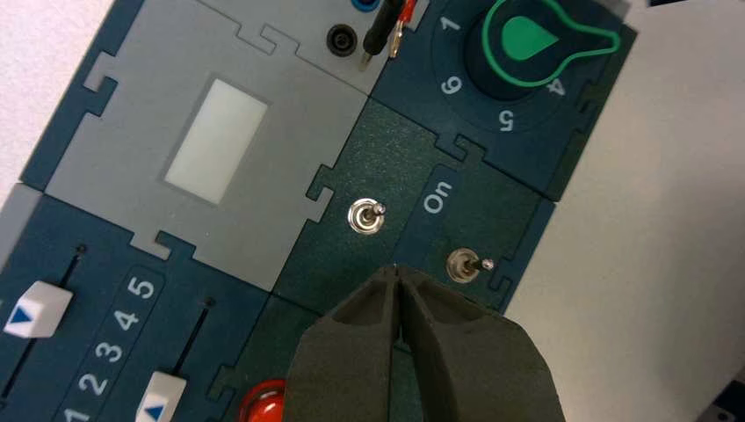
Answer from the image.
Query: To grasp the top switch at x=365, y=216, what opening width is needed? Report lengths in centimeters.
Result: 1.7 centimeters
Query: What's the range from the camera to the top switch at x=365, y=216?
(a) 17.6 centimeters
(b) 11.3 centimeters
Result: (a)
